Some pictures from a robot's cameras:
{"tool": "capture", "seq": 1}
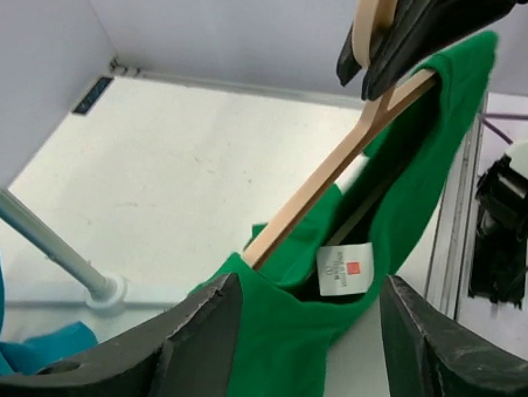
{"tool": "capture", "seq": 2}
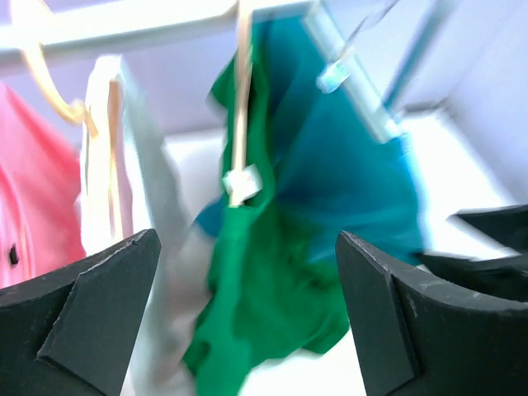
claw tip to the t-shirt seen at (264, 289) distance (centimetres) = 37.5
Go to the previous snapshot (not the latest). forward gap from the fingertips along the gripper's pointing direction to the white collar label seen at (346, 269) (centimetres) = 7.8
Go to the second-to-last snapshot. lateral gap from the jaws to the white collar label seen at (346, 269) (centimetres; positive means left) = -1.8
